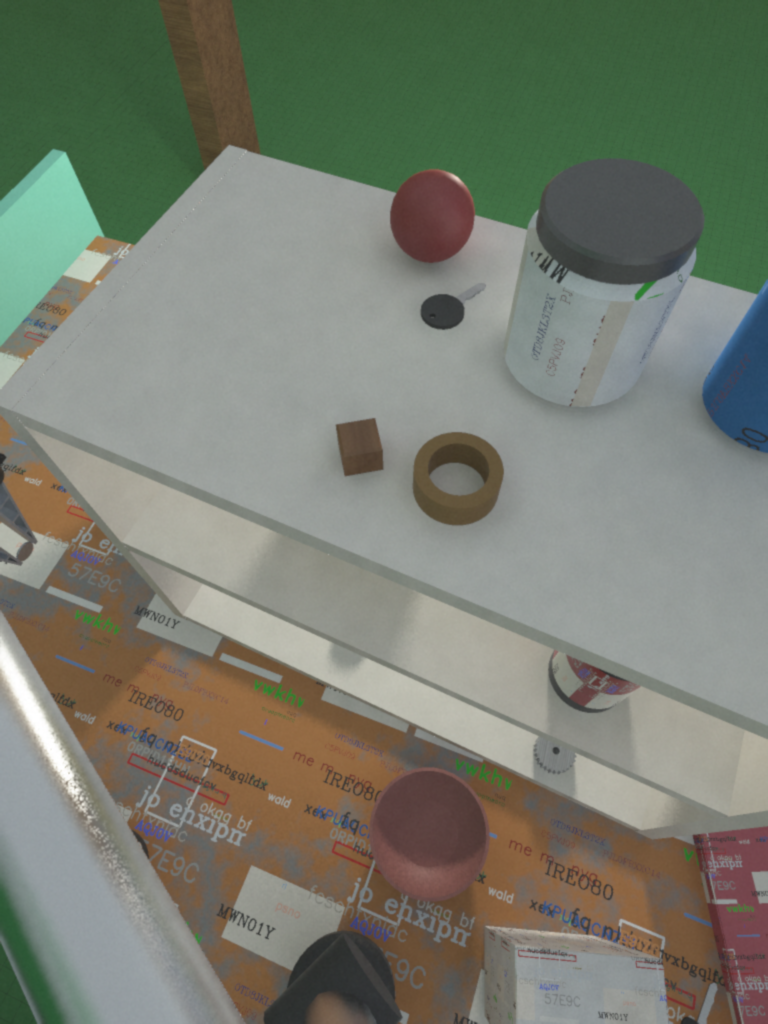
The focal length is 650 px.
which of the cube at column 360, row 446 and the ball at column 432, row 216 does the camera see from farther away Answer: The ball
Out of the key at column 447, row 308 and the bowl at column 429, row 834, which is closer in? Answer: The key
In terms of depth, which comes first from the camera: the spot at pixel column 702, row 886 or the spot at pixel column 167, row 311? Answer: The spot at pixel column 167, row 311
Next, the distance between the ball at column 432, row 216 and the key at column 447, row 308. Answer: 2.2 inches
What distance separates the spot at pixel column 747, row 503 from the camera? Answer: 13.7 inches
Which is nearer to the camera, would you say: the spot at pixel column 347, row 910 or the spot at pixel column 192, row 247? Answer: The spot at pixel column 192, row 247
